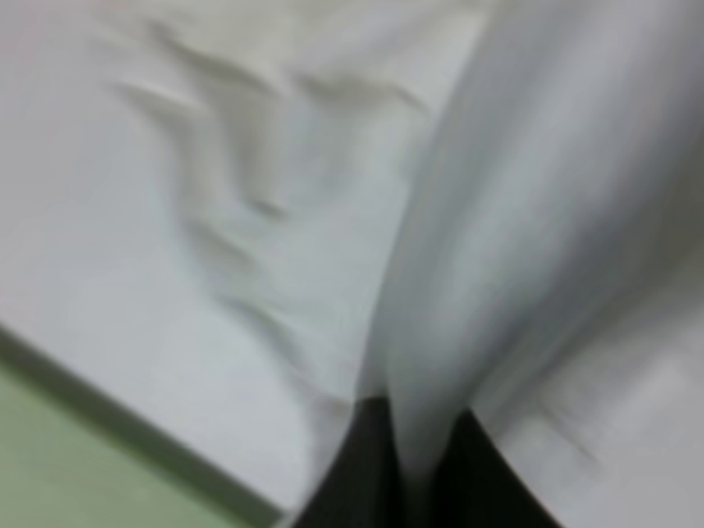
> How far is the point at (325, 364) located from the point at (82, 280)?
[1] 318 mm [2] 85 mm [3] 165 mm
2
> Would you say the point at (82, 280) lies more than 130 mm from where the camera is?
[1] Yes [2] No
1
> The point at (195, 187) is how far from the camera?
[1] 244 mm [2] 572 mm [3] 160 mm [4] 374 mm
1
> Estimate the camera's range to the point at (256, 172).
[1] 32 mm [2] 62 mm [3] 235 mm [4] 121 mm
3
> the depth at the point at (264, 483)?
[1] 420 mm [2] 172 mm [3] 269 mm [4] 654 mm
3
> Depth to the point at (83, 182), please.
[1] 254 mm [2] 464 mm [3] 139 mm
1
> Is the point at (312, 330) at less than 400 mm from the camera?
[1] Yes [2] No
1
